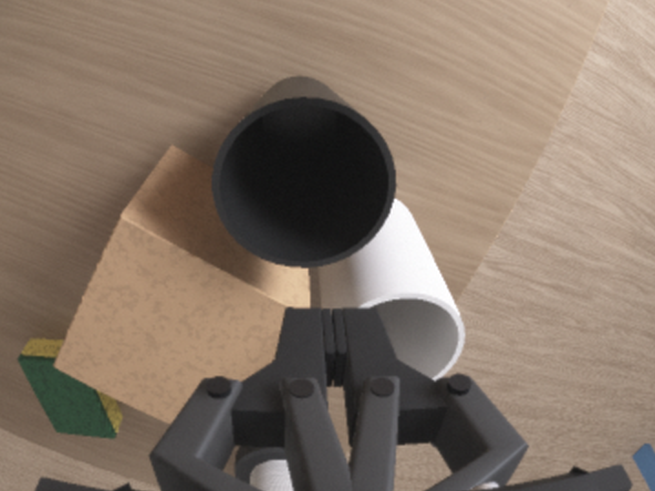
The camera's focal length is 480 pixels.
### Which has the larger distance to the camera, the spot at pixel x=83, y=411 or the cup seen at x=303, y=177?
The spot at pixel x=83, y=411.

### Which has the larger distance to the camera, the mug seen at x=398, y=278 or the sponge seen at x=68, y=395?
The sponge.

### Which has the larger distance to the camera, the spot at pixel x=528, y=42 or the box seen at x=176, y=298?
The spot at pixel x=528, y=42.

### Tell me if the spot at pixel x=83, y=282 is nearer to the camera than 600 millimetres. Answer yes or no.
Yes.

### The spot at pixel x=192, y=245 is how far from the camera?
204 millimetres.

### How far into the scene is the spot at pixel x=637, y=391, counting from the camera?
1773 millimetres.

